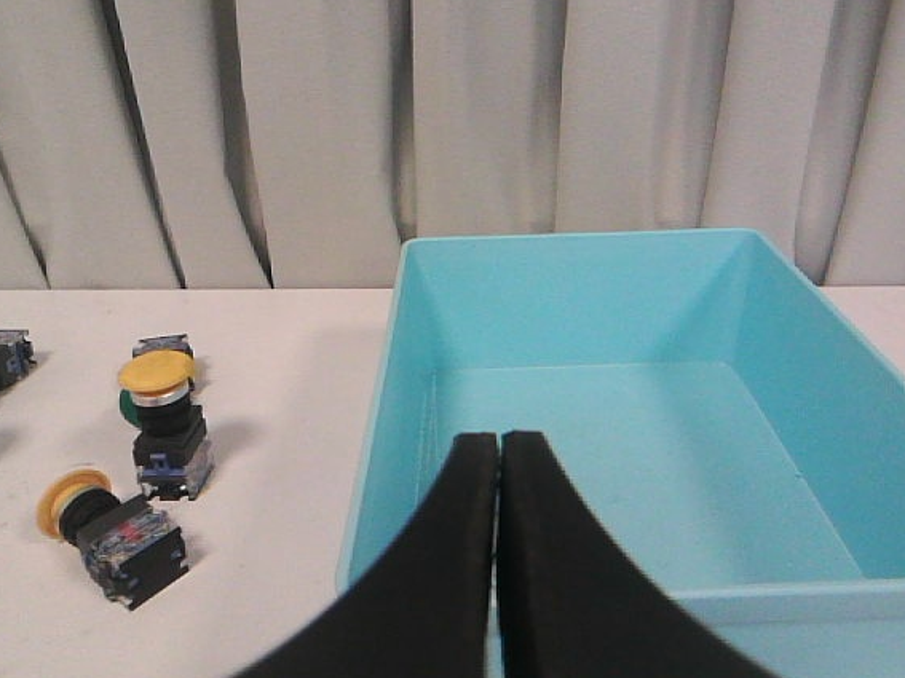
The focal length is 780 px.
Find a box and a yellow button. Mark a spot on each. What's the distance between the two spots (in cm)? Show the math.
Box: pixel (754, 453), depth ≈ 46.7 cm
Yellow button: pixel (155, 372), depth ≈ 43.8 cm
Difference in the image plane ≈ 34.5 cm
Depth difference = 46.7 - 43.8 = 2.9 cm
Distance = √(difference in the image plane² + depth difference²) = √(34.5² + 2.9²) = 34.6 cm
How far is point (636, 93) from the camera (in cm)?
58.8
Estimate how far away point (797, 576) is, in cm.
38.3
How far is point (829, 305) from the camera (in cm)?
42.0
